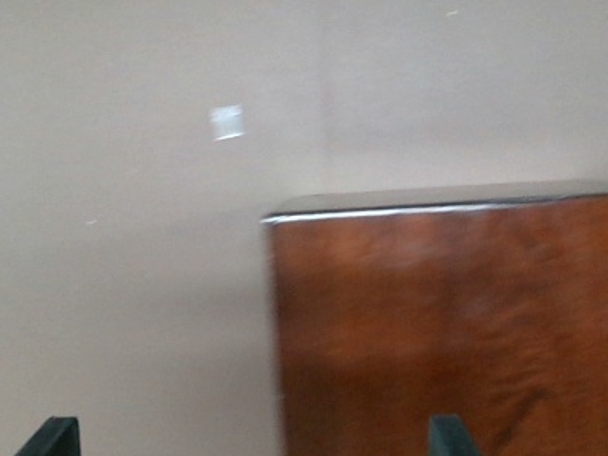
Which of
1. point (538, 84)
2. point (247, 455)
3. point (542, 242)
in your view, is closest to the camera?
point (542, 242)

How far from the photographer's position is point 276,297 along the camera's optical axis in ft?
1.189

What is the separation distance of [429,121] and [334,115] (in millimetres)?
88

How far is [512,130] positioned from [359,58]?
0.509 ft

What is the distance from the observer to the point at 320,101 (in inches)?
21.85

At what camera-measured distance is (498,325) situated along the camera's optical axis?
0.355 m

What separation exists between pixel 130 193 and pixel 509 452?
1.314ft

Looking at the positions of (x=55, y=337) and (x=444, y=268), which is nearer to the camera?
(x=444, y=268)

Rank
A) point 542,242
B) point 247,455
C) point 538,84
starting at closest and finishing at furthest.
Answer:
point 542,242 < point 538,84 < point 247,455

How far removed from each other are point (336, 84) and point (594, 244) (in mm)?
286

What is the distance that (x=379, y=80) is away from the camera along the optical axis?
21.61 inches

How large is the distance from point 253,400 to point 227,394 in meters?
0.027

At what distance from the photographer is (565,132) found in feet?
1.776

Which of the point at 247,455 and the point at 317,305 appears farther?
the point at 247,455

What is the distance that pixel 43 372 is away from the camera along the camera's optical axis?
60.0cm

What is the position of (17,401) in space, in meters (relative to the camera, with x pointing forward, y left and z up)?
(0.606, 0.296, -0.179)

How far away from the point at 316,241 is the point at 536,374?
15.3 cm

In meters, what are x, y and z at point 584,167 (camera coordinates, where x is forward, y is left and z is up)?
(0.544, -0.255, 0.055)

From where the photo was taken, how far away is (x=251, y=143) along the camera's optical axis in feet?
1.849

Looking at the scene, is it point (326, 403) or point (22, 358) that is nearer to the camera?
point (326, 403)

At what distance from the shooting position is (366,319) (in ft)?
1.181

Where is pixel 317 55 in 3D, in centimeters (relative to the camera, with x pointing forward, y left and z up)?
(55.0, -1.3, 16.1)

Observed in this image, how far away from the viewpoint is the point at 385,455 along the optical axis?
36.7 cm
